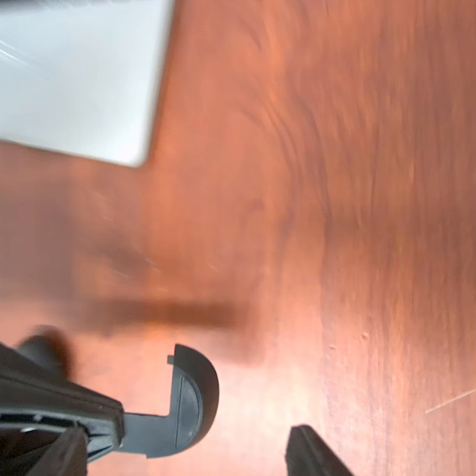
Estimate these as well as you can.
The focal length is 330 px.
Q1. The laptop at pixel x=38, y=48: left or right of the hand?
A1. left

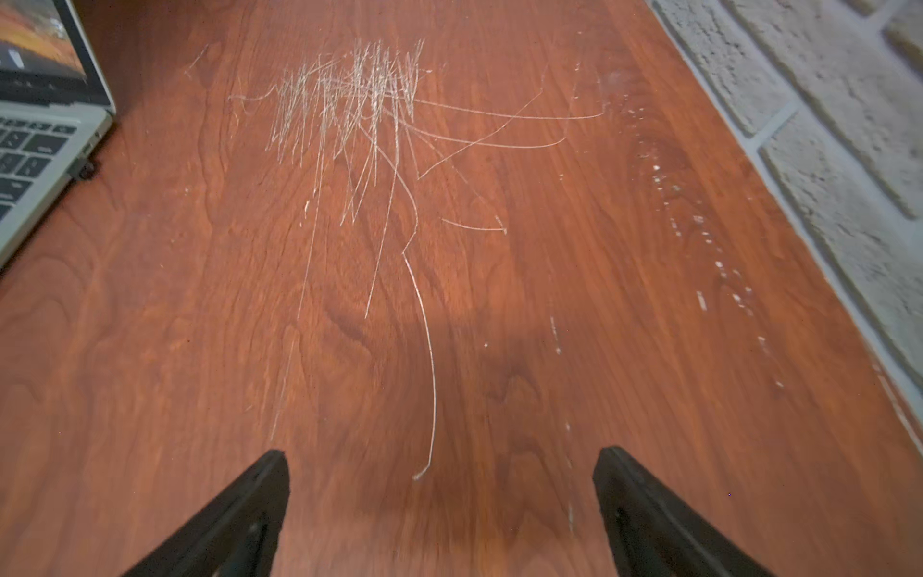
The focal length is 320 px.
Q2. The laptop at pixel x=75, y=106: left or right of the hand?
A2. left

